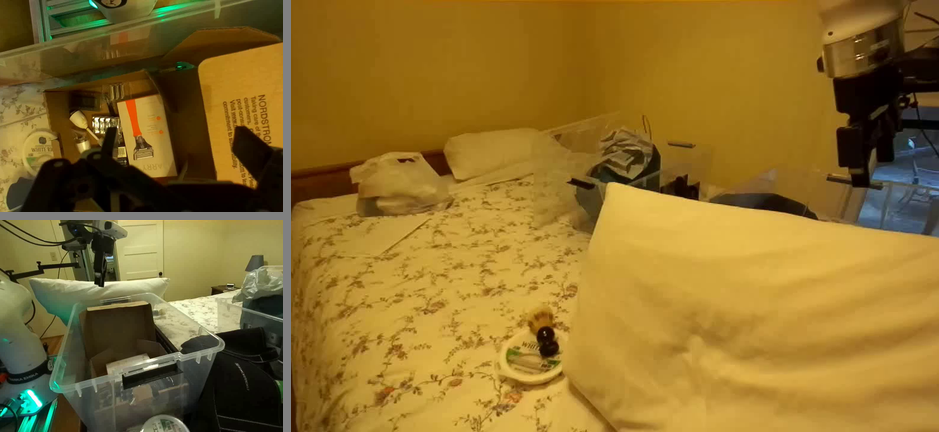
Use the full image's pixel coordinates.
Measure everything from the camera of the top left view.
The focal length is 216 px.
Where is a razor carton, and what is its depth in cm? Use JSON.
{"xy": [146, 135], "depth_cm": 49.1}
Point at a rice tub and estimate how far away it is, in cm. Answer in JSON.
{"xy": [37, 153], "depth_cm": 60.4}
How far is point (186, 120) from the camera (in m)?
0.49
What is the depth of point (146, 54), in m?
0.39
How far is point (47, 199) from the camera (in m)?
0.09
